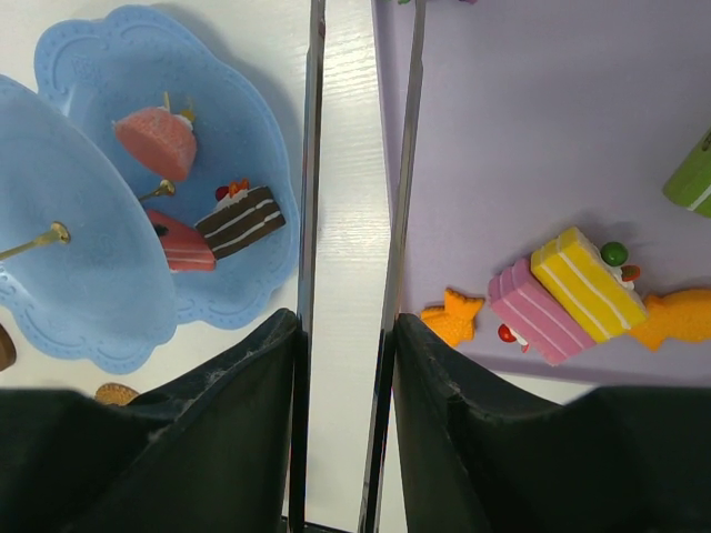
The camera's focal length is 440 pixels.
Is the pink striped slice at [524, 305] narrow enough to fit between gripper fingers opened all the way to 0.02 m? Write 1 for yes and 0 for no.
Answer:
0
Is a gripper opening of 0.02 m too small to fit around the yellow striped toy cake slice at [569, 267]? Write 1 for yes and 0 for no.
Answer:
1
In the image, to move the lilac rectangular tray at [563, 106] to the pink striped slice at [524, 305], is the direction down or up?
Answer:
Down.
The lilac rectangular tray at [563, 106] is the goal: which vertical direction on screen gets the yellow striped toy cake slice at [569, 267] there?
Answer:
Up.
